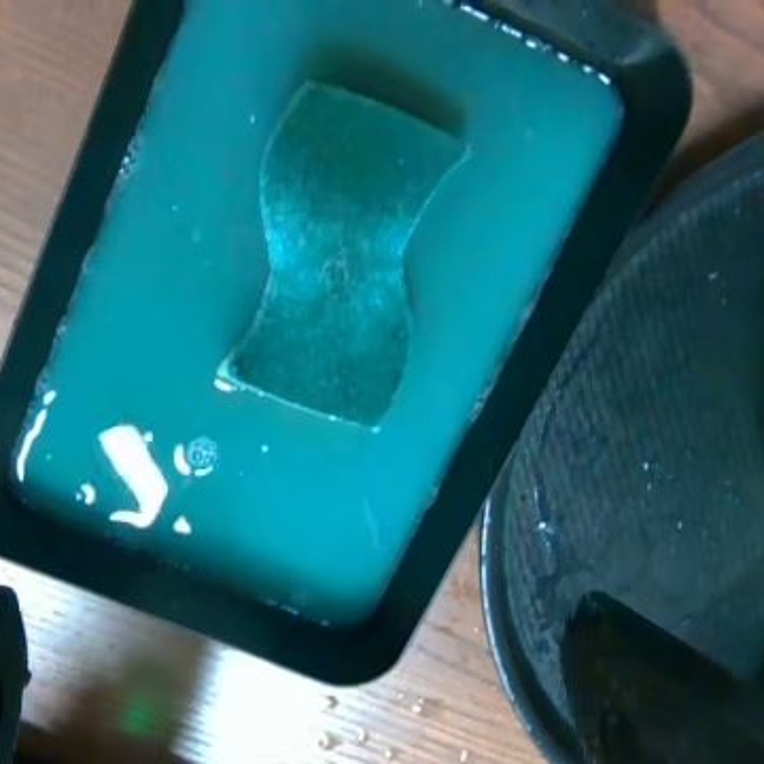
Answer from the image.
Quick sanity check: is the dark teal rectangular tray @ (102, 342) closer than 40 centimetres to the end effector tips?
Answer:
Yes
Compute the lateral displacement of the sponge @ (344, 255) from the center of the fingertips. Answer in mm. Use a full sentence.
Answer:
The sideways correction needed to align the end effector with the sponge @ (344, 255) is 18 millimetres right.
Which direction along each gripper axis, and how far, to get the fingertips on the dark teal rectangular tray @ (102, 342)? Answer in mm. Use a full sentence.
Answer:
Using the gripper's own axes, the move from the fingertips to the dark teal rectangular tray @ (102, 342) is 79 millimetres left, 38 millimetres down and 191 millimetres forward.
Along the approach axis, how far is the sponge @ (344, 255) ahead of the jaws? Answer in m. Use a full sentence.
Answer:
To be level with the sponge @ (344, 255), the gripper must still advance 0.179 metres.
